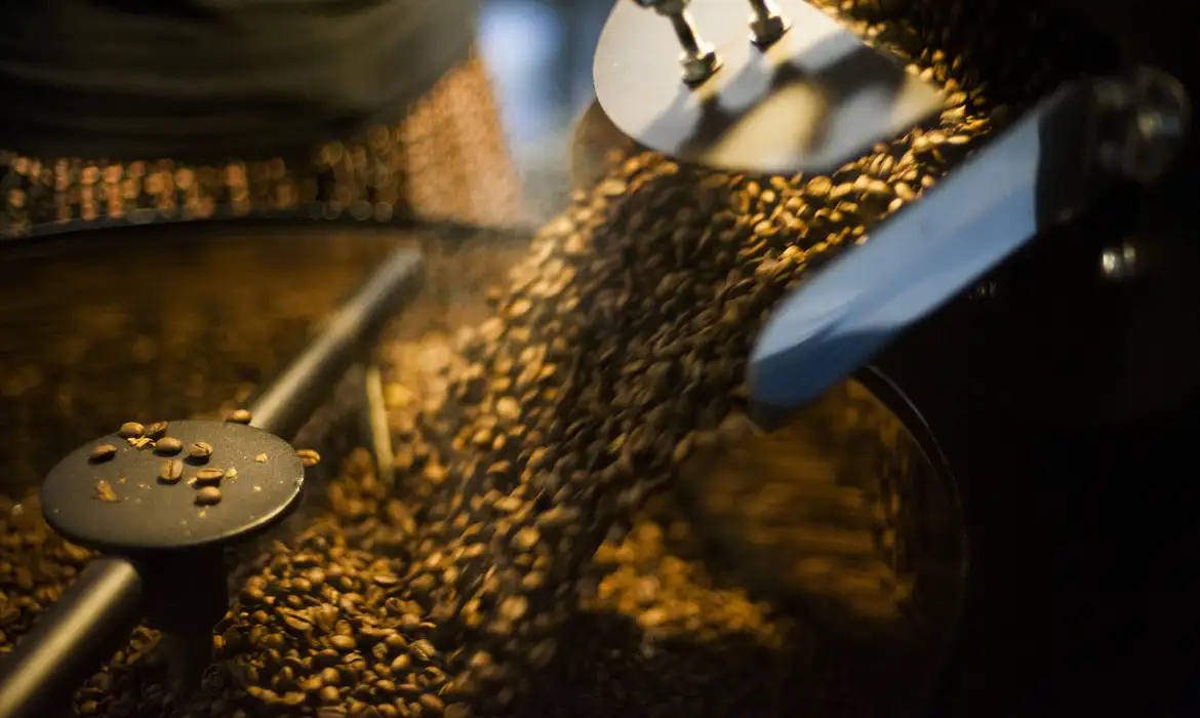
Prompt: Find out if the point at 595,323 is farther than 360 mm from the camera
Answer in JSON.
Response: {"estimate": true}

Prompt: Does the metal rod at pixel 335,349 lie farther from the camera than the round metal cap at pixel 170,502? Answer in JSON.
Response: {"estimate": true}

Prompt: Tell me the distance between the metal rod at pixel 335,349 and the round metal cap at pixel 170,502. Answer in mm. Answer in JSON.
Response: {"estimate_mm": 231}

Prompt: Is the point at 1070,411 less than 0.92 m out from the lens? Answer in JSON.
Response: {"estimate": true}

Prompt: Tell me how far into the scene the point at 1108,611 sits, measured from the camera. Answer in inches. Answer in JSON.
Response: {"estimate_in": 19.9}

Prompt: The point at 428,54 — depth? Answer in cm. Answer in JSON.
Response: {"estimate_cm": 91.4}

